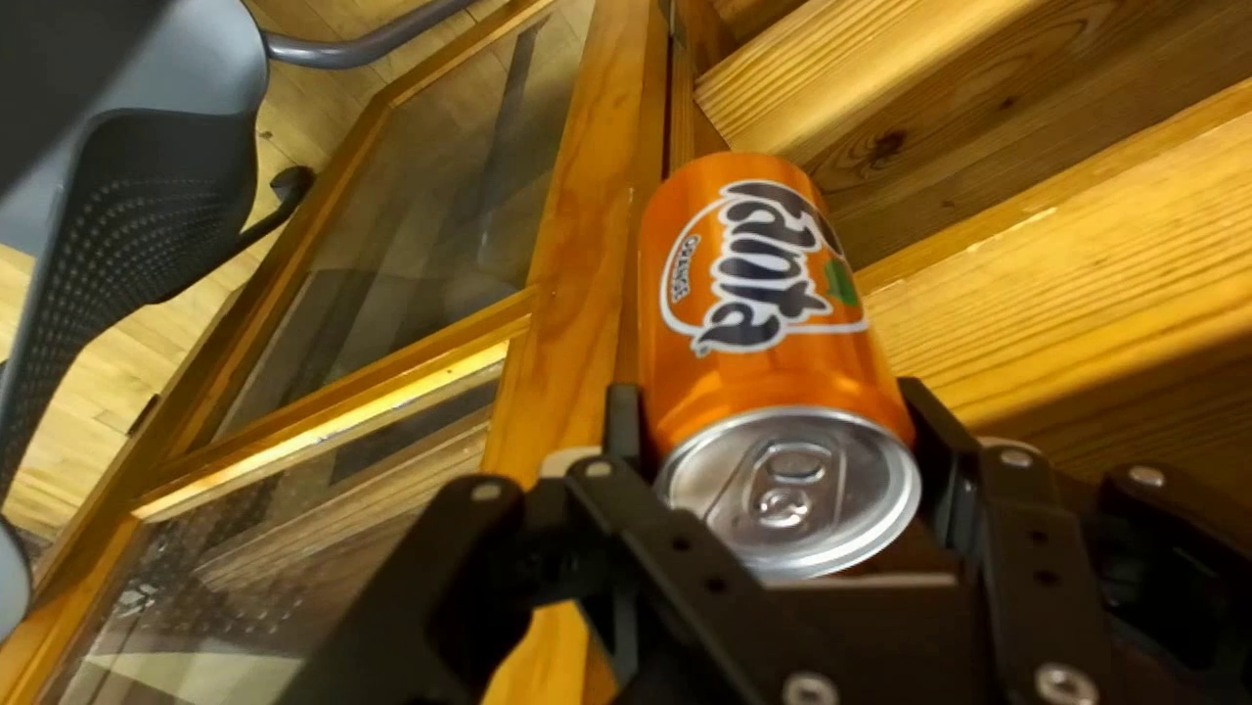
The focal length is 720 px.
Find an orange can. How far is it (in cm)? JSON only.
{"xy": [768, 313], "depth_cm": 15.0}
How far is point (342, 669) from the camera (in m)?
0.082
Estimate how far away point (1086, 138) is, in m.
0.592
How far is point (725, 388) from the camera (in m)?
0.138
